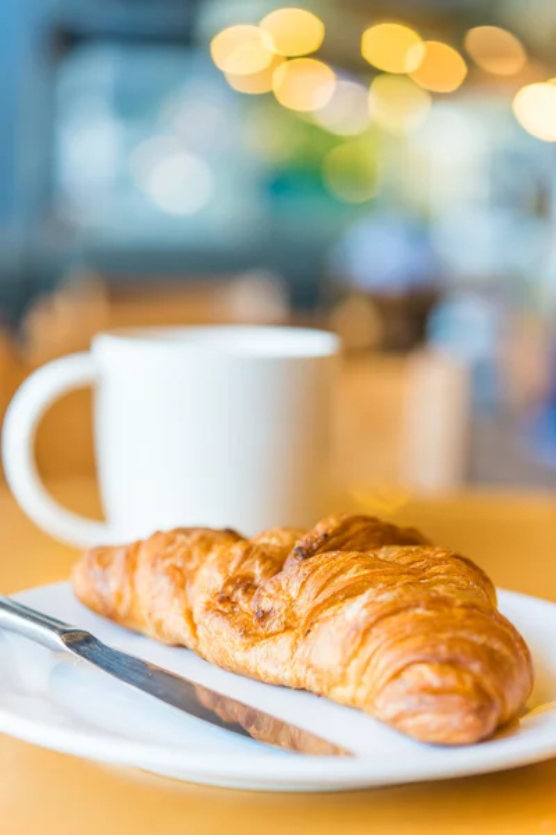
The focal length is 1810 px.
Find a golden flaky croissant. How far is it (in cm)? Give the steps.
Position in the image: (328, 619)
Edge pixels: (78, 561), (528, 665)
Span in the image = sqrt((528 - 78)^2 + (665 - 561)^2) = 462 px
Real span ≈ 14.0 cm
Depth = focal length * real span / span in the image = 1810 * 14.0 / 462 = 54.8 cm
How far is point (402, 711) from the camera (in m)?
0.539
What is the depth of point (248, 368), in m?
0.595
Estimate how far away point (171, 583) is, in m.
0.559
